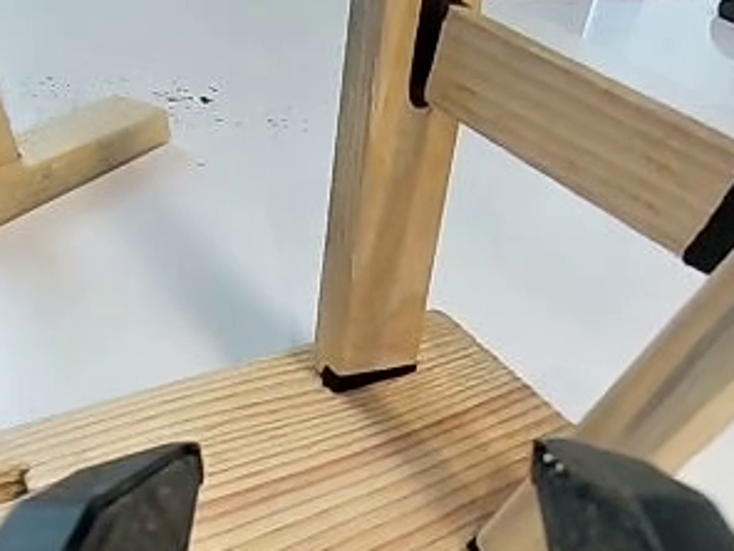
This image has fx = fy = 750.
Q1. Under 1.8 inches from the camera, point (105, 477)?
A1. no

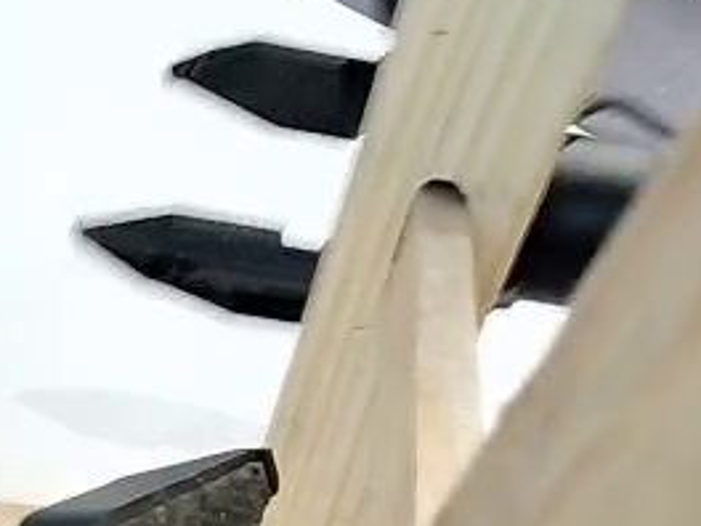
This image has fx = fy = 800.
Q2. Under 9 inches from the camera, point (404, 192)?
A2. yes

